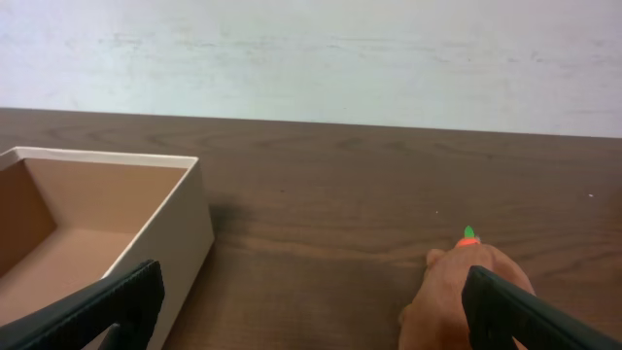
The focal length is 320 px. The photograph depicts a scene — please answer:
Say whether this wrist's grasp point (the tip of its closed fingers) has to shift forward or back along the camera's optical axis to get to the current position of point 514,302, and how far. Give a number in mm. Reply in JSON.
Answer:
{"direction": "back", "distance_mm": 23}

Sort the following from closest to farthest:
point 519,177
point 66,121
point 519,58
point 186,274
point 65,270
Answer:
point 186,274 < point 65,270 < point 519,177 < point 519,58 < point 66,121

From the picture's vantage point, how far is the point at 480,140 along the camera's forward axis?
55.1 centimetres

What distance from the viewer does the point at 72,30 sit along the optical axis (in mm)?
552

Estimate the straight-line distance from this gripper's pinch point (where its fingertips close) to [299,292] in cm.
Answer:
20.3

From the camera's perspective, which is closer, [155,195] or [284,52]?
[155,195]

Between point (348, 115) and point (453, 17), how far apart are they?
225 millimetres

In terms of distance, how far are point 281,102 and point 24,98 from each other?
1.746 feet

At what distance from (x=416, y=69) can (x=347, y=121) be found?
147 millimetres

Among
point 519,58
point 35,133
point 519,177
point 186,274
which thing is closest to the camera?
point 186,274

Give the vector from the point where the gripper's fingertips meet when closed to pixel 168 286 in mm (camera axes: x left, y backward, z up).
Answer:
(106, -144, -51)

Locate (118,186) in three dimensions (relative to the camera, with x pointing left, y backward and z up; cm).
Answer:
(18.2, -30.0, -1.2)

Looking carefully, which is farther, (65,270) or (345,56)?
(345,56)

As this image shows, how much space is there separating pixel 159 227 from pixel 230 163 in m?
0.253

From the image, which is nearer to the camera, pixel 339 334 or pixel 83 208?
pixel 339 334

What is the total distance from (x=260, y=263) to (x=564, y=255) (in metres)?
0.314

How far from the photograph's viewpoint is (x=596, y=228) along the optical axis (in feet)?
1.183

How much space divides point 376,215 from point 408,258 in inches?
2.79

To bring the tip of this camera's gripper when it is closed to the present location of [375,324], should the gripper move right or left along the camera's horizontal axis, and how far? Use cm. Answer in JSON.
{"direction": "right", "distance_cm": 5.6}

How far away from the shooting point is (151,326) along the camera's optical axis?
0.090m

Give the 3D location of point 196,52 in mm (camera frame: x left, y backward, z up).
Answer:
(195, -549, 213)

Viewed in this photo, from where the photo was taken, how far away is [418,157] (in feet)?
1.632

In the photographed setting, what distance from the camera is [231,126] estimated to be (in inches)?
22.90

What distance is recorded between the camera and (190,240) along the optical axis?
0.275 meters

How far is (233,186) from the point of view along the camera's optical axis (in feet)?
1.385

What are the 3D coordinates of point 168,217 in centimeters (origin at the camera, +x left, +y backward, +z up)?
(10.4, -23.4, -3.2)

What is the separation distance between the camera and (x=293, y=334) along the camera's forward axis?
0.822 feet
